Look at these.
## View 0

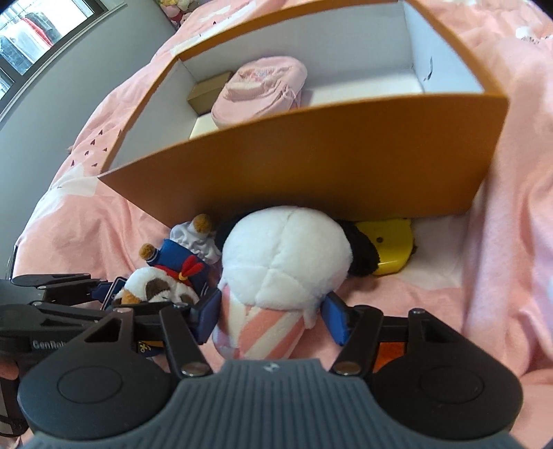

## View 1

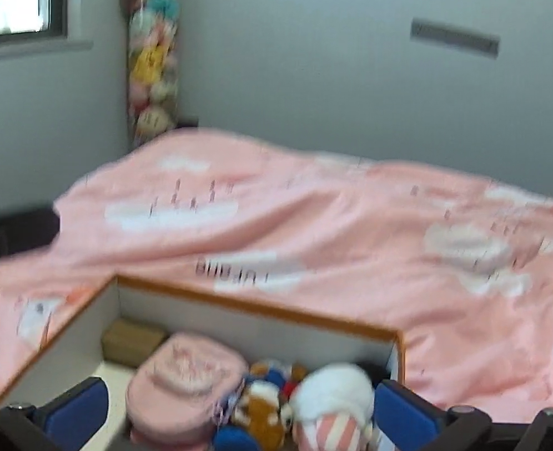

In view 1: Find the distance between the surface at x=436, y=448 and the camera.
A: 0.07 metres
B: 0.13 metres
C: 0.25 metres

A

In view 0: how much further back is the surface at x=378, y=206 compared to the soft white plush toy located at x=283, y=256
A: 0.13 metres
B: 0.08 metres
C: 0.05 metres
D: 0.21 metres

C

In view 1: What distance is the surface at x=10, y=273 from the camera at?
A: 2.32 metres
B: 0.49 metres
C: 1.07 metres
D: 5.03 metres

B

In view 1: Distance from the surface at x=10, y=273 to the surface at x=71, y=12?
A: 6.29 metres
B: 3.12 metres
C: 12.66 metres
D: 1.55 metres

D

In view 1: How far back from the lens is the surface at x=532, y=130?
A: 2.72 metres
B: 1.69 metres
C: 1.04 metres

B

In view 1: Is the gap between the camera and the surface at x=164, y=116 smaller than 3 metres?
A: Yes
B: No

A

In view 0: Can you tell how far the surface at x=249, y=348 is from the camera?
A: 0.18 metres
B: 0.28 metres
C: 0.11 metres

C

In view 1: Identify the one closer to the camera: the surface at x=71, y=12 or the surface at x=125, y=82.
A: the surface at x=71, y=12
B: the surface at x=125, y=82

A

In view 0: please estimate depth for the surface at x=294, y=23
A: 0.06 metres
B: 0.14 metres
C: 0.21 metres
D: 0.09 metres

C

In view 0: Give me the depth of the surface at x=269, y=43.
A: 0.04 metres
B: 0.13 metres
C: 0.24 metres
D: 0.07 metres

C

